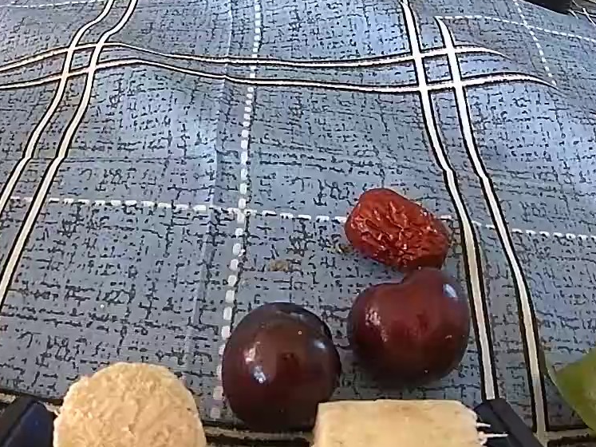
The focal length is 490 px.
Prompt: Which direction of camera yaw, right or left, would take the red date farther from the middle of the image?
Response: left

Prompt: With columns numbered from the right edge, is the column shift that would bring the red date to the centre negative or positive?
Response: positive

